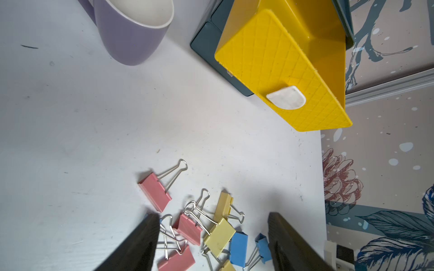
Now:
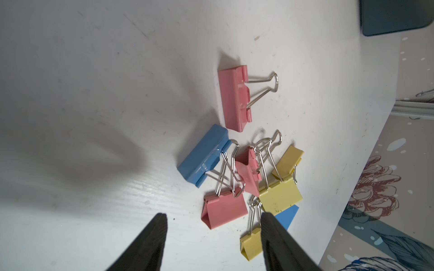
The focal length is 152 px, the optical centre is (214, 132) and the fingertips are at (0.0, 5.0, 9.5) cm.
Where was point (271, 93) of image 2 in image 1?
[183, 171]
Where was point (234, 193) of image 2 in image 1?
[179, 251]
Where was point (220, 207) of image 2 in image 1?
[171, 266]
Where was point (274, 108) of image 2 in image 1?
[192, 178]
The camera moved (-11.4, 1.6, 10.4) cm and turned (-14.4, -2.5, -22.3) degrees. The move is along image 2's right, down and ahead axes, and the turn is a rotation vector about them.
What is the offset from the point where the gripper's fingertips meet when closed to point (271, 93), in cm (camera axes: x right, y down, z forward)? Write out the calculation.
Same point in image 1: (183, 171)
Lens distortion: small
Corrected for the turn = (183, 171) rotated by (14.4, 2.5, 22.3) degrees = (185, 120)
Shift in x = 185 - 271 = -86 px
Pixels from centre = 185 - 214 = -29 px
Depth = (focal length · move right - pixels from centre · move ahead) / shift = (152 · (-11.4) - (-29) · 10.4) / (-86) = (-1732.8 - (-301.6)) / (-86) = -1431.2 / (-86) = 16.6 cm
Right of the camera ≈ 6.2 cm
Down from the camera ≈ -4.0 cm
From the fingertips = (right, down, depth) - fingertips = (6.2, -4.0, 16.6) - (0.0, 5.0, 9.5) = (6.2, -9.0, 7.1) cm
Would closing now pinch that exact spot? no
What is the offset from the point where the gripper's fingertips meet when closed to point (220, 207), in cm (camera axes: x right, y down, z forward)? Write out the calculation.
Same point in image 1: (171, 266)
Lens distortion: small
Corrected for the turn = (171, 266) rotated by (14.4, 2.5, 22.3) degrees = (150, 189)
Shift in x = 150 - 220 = -70 px
Pixels from centre = 150 - 214 = -64 px
Depth = (focal length · move right - pixels from centre · move ahead) / shift = (152 · (-11.4) - (-64) · 10.4) / (-70) = (-1732.8 - (-665.6)) / (-70) = -1067.2 / (-70) = 15.2 cm
Right of the camera ≈ 0.6 cm
Down from the camera ≈ 6.9 cm
From the fingertips = (right, down, depth) - fingertips = (0.6, 6.9, 15.2) - (0.0, 5.0, 9.5) = (0.6, 1.9, 5.7) cm
Would closing now pinch that exact spot? no
